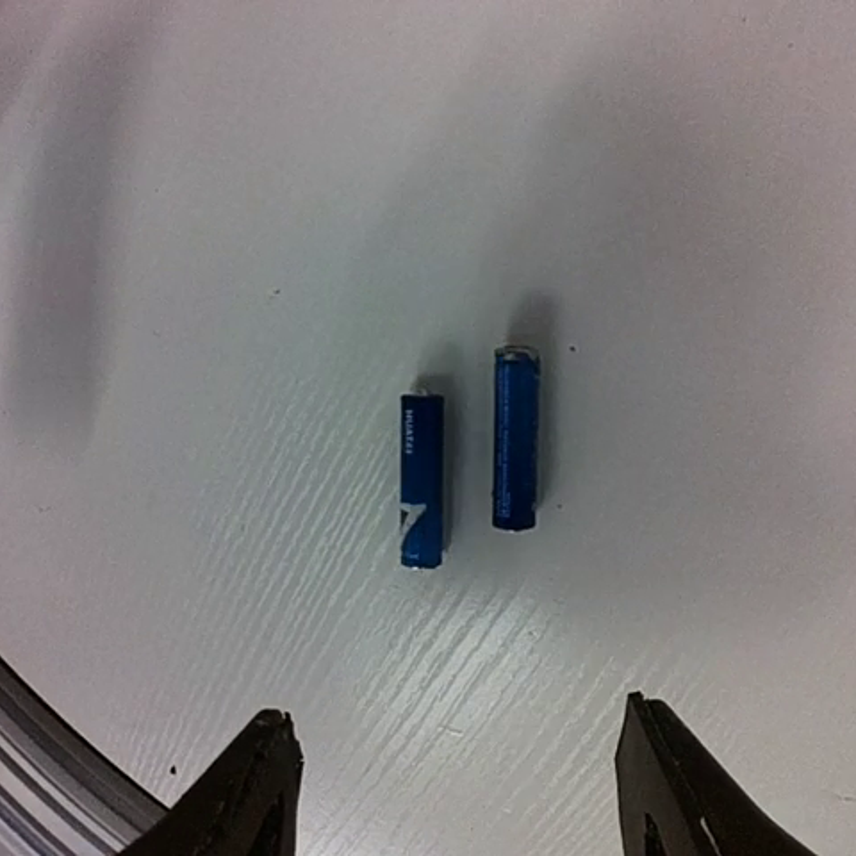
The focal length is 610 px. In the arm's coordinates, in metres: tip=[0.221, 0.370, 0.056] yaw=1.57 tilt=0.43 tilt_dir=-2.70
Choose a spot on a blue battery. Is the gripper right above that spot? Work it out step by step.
Blue battery: pixel (516, 364)
Going straight down, the gripper lands at: (502, 612)
Error right in the picture ~ 0.005 m
Error up in the picture ~ 0.063 m
Picture right, in the arm's axes = (cos(yaw), sin(yaw)) = (cos(1.57), sin(1.57)) = (0.001, 1.000)
Picture up, in the arm's axes = (-sin(yaw), cos(yaw)) = (-1.000, 0.001)
Move = error right * picture right + error up * picture up = 0.005 * (0.001, 1.000) + 0.063 * (-1.000, 0.001) = (-0.063, 0.005) m
Target = tip + move = (0.221, 0.370) + (-0.063, 0.005) = (0.158, 0.375) m
Distance to move = sqrt((-0.063)**2 + 0.005**2) = 0.063 m
Lined up (within 0.02 m)? 0.063 >= 0.02, so no
